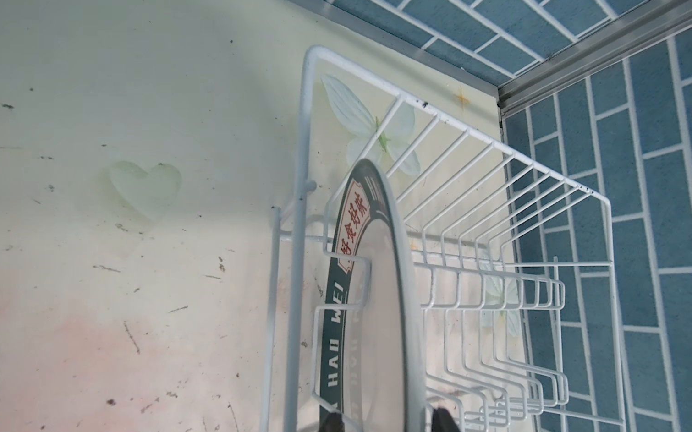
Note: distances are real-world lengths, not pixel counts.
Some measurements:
As the crow flies, the point at (119, 370) to the point at (574, 170) is 20.2 inches.
The distance between the camera and the point at (210, 74) comes out to 9.2 inches.
The distance between the lens and the point at (479, 312) is 13.1 inches.
